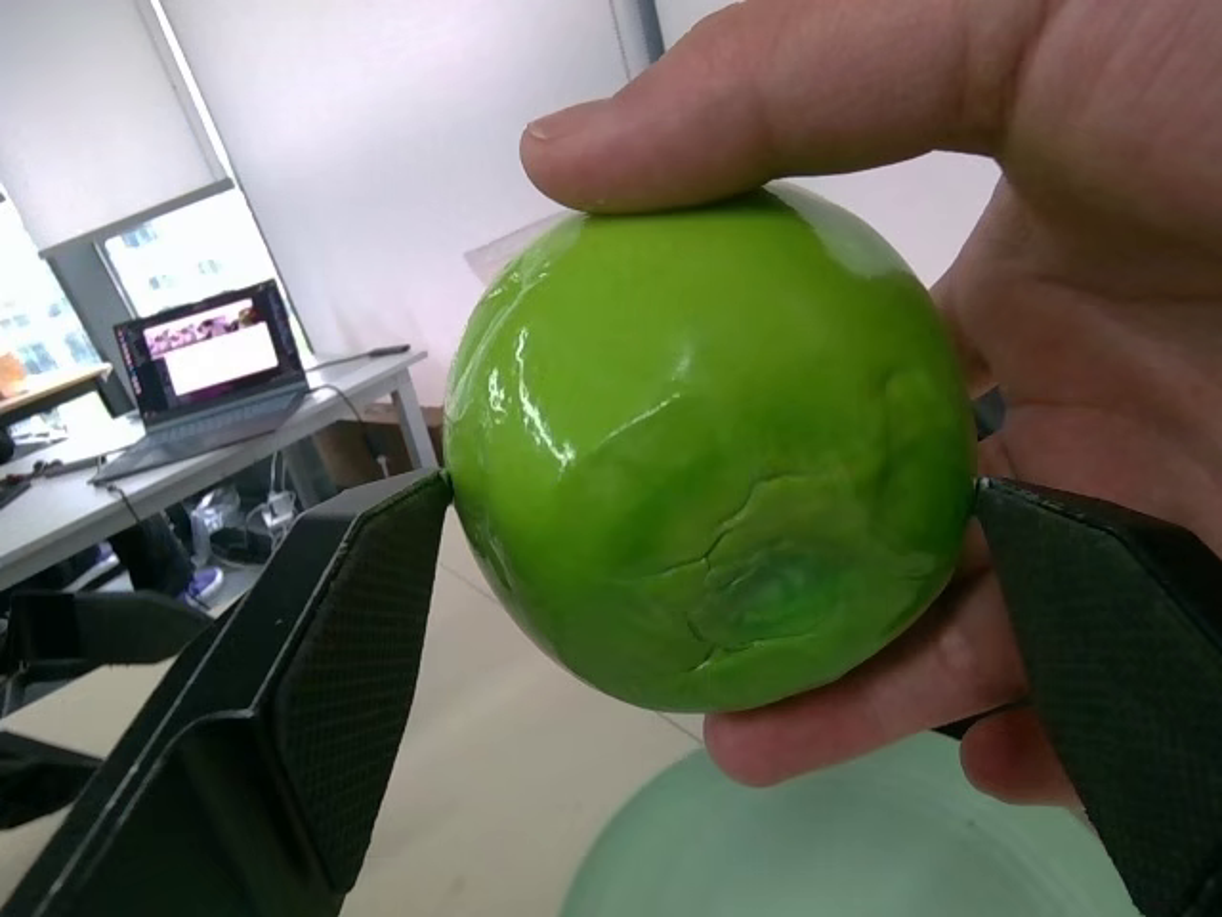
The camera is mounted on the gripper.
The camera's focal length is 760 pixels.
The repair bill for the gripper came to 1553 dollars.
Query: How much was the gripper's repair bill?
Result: The gripper's repair bill was 1553 dollars.
Query: How wide is the apple @ (716, 447), for grasping purposes? Round it.
Result: 7 cm
Query: Give me the depth of the apple @ (716, 447). Round it.
Result: 8 cm
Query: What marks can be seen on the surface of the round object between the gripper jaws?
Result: It has thin cracks and wrinkles near a darker, dented patch.
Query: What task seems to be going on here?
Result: A person's hand and a gripper are both at a round object, so it looks like it is being handed over or grasped.
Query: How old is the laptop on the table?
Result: I can't tell the laptop's age from this photo.
